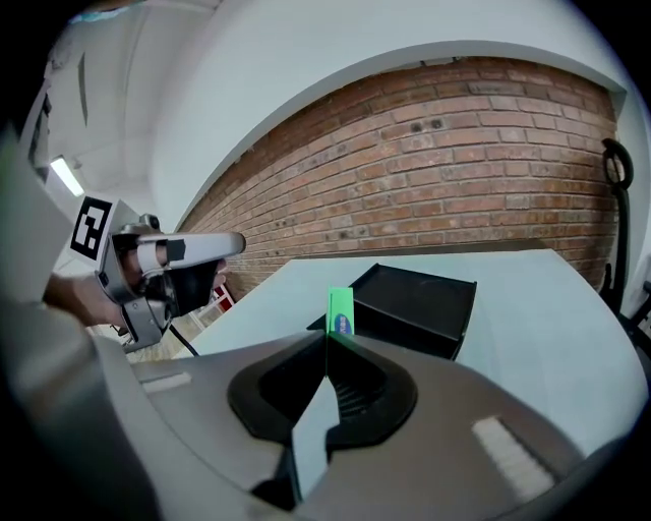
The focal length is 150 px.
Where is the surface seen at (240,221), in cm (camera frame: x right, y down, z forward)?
(-66.3, -26.0, 103.5)

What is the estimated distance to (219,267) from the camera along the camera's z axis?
16.2 cm

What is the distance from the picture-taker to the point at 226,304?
5.692ft

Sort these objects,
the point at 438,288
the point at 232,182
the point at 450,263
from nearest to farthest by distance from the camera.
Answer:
the point at 438,288 < the point at 450,263 < the point at 232,182

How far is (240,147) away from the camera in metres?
0.607

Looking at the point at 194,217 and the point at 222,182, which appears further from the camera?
the point at 194,217

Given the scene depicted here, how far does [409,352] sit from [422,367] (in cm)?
1.6

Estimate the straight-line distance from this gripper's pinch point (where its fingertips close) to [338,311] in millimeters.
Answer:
23

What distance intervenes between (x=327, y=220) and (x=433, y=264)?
1.579 feet

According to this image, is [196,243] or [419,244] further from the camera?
[419,244]

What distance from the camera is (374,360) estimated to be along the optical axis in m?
0.064

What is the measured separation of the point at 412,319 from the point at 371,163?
0.532 metres

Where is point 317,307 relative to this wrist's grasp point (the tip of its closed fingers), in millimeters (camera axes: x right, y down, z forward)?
(-27, 96, 322)

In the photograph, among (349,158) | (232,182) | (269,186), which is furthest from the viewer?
(232,182)

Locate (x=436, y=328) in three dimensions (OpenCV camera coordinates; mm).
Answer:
(164, 110, 194)

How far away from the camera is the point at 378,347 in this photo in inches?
3.08

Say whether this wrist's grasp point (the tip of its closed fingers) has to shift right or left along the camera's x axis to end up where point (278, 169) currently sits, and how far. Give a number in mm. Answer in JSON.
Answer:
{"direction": "left", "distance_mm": 253}

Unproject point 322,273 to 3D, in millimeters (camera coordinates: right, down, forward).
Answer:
(-26, 68, 611)

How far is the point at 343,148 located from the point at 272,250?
76.0 cm

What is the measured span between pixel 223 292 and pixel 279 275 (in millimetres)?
1062

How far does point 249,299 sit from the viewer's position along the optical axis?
0.579 m

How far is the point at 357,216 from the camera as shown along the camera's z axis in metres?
0.633

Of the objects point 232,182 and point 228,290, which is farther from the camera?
point 228,290

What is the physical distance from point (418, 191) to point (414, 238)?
18.2 cm

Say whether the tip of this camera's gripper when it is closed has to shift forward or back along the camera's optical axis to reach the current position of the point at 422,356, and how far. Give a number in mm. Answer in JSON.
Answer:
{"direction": "back", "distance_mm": 44}

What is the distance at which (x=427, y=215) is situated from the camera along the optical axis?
50.3 centimetres

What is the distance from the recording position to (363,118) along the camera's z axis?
0.439 meters
